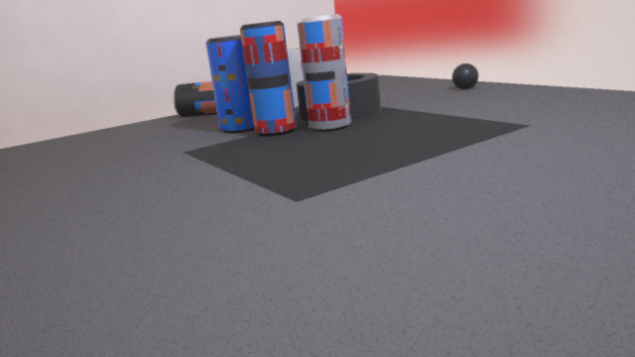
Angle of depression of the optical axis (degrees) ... 17°
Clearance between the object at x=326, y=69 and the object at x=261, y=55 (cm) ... 1.6 centimetres
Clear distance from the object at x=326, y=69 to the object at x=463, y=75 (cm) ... 23.1 centimetres
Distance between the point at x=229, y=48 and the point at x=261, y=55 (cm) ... 6.2 centimetres
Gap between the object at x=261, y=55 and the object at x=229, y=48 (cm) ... 1.0 centimetres
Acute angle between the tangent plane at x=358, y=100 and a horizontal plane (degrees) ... 90°
